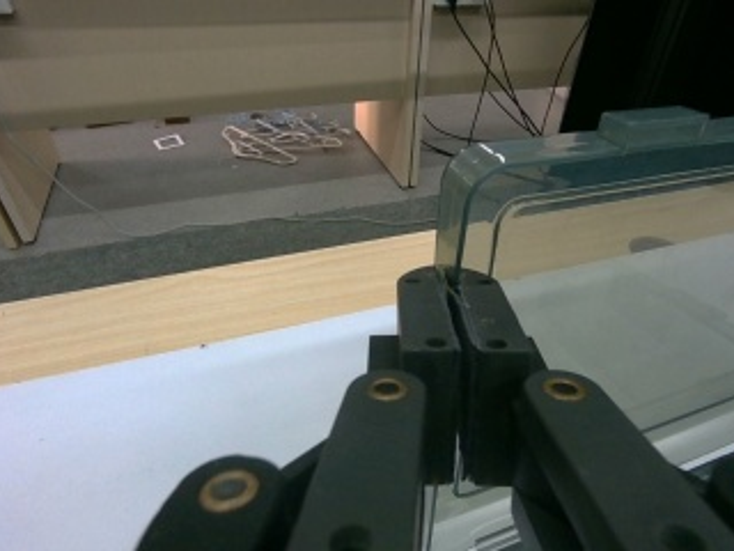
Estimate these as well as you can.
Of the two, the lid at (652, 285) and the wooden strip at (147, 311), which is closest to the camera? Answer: the lid
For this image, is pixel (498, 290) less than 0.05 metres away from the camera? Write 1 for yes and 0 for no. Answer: 0
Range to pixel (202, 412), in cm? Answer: 24.6 centimetres
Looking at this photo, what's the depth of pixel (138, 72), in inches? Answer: 51.6 inches
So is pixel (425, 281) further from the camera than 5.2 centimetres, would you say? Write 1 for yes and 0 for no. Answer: 1
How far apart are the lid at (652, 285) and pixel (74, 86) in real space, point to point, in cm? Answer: 146.8 centimetres
